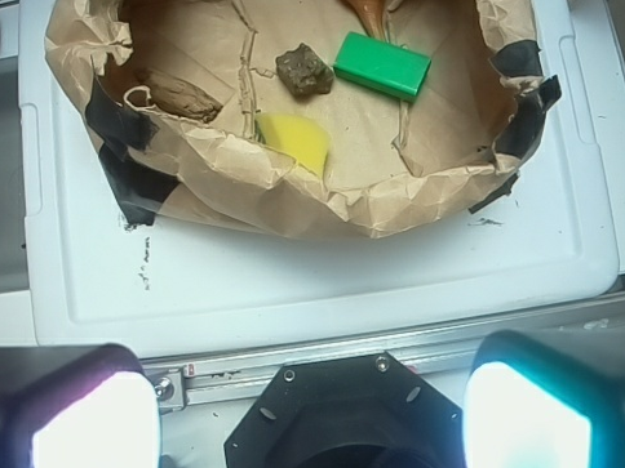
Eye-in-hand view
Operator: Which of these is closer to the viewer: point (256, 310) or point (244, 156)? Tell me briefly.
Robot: Point (244, 156), it seems.
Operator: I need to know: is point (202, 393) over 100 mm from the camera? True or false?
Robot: true
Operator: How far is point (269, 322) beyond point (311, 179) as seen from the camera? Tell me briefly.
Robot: Estimated 112 mm.
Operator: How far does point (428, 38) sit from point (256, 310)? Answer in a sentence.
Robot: It comes to 231 mm.
